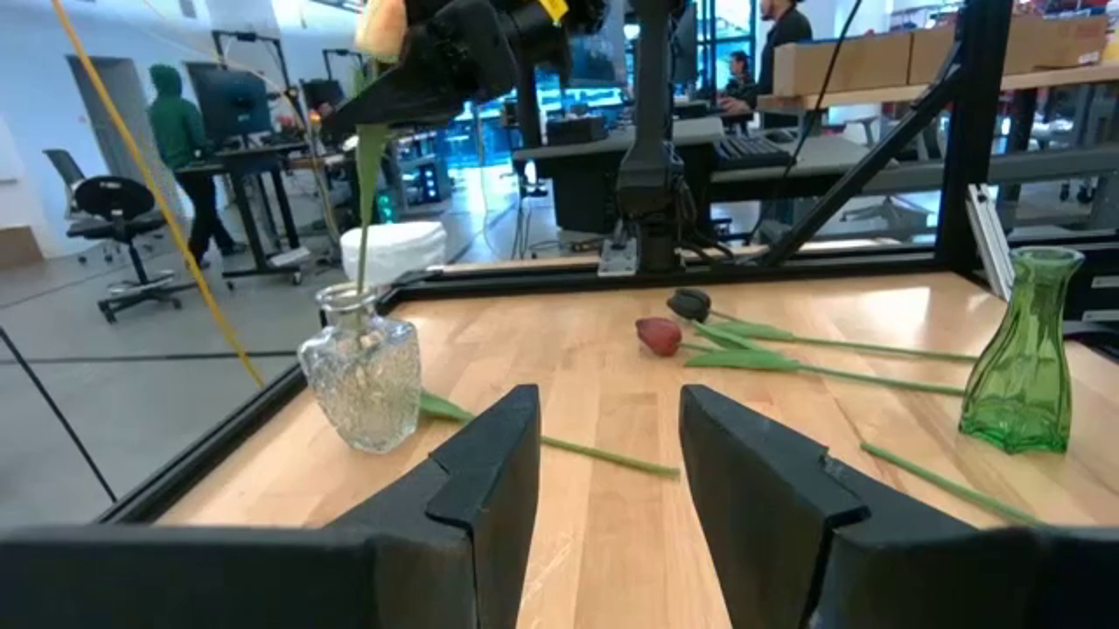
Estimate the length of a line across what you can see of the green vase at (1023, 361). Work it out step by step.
Real span ~ 13.6 cm
Opposite edges: (1011, 452), (1040, 246)
Span in the image = sqrt((1040 - 1011)**2 + (452 - 246)**2) = 208 px
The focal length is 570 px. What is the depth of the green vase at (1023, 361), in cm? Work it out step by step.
Depth = focal length * real span / span in the image = 570 * 13.6 / 208 = 37.3 cm
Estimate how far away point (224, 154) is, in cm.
407.5
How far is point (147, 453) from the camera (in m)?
2.28
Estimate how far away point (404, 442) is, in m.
0.46
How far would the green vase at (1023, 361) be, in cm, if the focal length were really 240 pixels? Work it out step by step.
Depth = focal length * real span / span in the image = 240 * 13.6 / 208 = 15.7 cm
